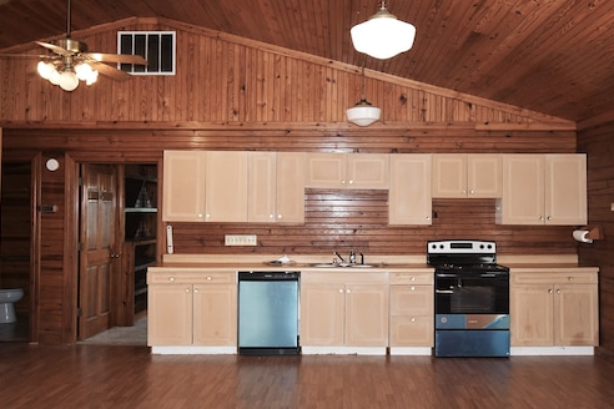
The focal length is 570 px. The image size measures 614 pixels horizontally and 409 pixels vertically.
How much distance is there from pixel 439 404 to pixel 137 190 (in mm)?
5604

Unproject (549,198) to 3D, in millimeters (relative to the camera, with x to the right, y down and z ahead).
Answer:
(2482, -57, 5730)

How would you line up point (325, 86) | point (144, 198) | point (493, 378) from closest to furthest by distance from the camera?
1. point (493, 378)
2. point (325, 86)
3. point (144, 198)

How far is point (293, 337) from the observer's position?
18.4 feet

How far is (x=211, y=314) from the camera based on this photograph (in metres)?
5.68

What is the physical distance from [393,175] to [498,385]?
2.28 m

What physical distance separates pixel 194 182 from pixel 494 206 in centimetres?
318

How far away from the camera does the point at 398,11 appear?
3.88 m

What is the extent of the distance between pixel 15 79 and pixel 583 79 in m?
5.50

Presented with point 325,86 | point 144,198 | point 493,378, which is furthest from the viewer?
point 144,198

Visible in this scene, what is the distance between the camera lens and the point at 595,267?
5531 mm

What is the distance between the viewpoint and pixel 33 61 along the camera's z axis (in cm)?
612

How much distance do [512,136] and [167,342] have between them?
4126 mm

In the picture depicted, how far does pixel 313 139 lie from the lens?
6160mm

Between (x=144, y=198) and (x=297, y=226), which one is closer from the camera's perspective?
(x=297, y=226)

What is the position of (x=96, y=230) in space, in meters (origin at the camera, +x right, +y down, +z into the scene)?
(-2.42, 0.29, 6.79)

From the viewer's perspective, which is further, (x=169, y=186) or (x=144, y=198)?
(x=144, y=198)

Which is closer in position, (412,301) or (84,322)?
(412,301)

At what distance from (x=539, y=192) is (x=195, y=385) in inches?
149

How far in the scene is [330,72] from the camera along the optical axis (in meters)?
5.96

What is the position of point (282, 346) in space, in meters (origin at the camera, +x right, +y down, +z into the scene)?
(-0.23, 1.37, 5.62)

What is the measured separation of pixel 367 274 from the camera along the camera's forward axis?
5.59 m

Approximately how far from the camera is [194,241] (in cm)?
628
